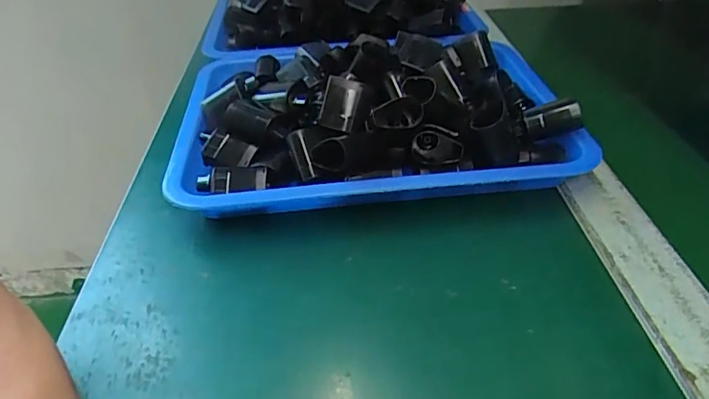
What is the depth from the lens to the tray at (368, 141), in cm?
46.5
